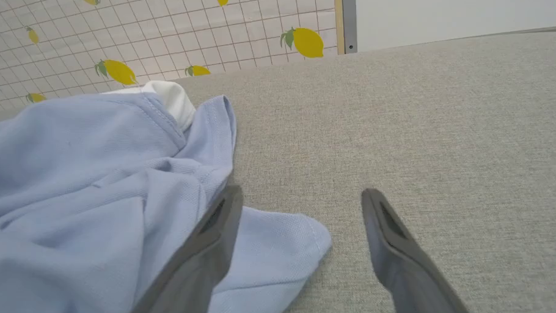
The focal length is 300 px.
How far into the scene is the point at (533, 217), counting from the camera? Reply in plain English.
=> The camera is 15.8 centimeters from the point at (533, 217).
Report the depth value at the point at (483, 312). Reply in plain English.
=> The camera is 12.9 centimeters from the point at (483, 312).
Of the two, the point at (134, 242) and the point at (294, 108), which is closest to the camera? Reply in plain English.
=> I'd say the point at (134, 242).
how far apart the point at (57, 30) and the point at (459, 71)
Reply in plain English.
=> The distance is about 104.2 centimeters.
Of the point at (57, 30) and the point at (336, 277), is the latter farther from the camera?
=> Nope
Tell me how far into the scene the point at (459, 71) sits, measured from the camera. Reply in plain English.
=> Approximately 28.8 centimeters.
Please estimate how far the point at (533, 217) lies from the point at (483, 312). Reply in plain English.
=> Just about 6.7 centimeters.
